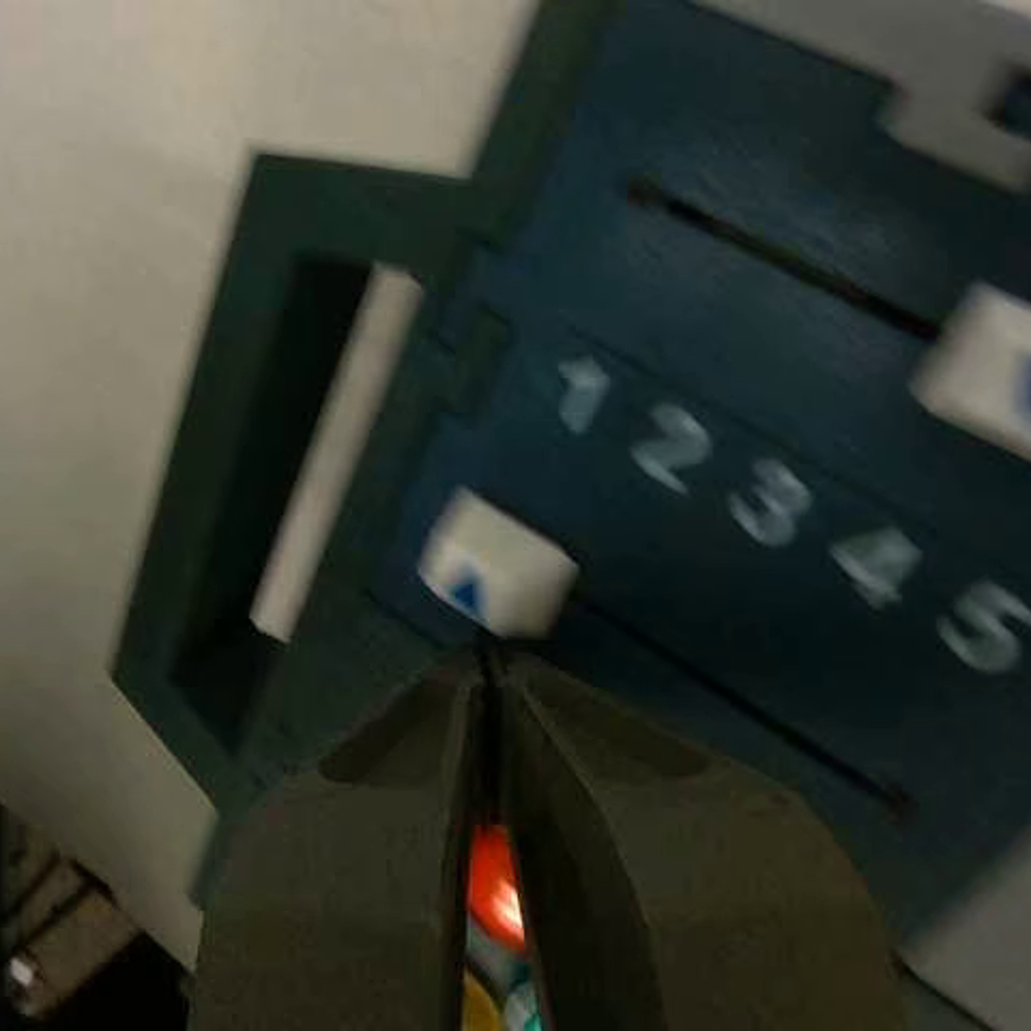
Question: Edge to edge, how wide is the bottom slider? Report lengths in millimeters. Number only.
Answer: 16

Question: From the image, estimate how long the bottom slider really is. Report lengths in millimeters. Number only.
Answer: 22

